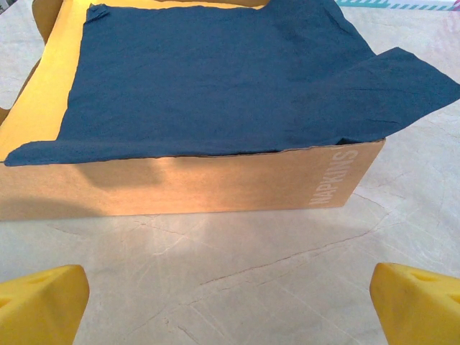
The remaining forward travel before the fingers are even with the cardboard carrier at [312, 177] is 0.058 m.
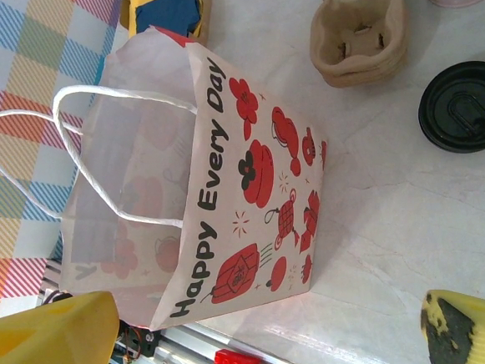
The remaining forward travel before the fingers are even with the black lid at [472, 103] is 0.277 m.
